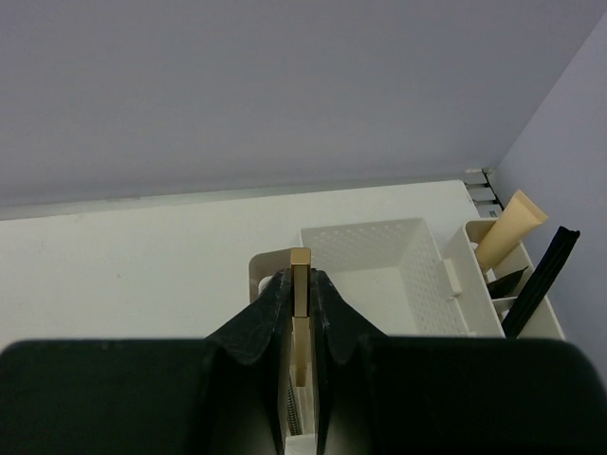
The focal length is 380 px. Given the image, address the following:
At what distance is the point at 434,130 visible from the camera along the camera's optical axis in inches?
18.07

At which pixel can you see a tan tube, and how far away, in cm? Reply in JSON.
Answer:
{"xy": [512, 223], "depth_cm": 27.2}

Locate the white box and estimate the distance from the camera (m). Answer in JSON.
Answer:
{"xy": [379, 248], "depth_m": 0.379}

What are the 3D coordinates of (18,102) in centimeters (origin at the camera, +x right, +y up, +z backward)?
(-26.8, 11.7, -35.0)

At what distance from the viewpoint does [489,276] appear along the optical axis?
0.300 meters

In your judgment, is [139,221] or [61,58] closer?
[61,58]

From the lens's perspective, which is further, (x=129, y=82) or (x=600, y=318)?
(x=600, y=318)

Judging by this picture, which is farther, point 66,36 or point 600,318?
point 600,318

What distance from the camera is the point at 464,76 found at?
0.397 m

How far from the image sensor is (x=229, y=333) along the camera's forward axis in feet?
0.277

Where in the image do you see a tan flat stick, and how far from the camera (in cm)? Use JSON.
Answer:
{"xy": [301, 258], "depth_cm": 14.6}

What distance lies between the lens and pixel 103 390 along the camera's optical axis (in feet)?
0.102

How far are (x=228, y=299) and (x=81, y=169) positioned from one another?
23.3 cm

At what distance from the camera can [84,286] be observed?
0.392 m

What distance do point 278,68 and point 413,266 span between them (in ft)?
0.773

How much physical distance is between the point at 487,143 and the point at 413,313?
0.261 m

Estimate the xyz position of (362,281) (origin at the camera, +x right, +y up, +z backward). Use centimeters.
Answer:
(6.8, -6.0, -41.0)

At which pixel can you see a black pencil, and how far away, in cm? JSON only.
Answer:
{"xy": [545, 275], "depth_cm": 25.1}

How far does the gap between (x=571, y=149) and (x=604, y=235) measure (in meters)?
0.101

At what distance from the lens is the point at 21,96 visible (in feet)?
1.132

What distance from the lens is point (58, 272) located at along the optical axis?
40.0 centimetres
